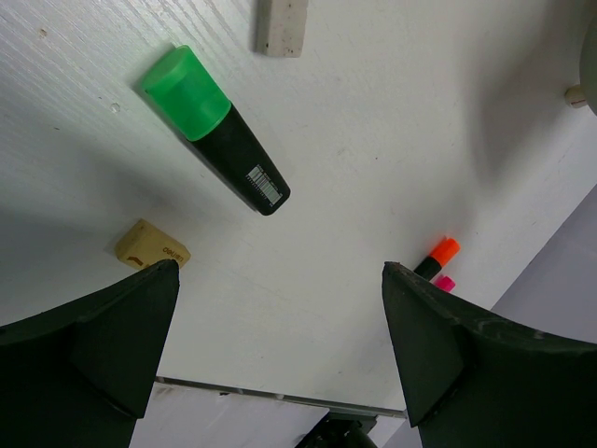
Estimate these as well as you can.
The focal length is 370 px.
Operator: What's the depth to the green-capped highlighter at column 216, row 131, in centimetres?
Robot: I'd say 17.1 centimetres.
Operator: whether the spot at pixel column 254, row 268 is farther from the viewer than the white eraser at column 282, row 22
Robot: yes
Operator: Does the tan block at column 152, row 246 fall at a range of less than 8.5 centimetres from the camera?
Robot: no
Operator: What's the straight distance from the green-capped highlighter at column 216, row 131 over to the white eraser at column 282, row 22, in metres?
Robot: Estimated: 0.058 metres.
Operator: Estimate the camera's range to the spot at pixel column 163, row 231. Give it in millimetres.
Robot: Roughly 199 millimetres from the viewpoint.
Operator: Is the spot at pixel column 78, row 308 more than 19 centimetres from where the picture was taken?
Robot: no
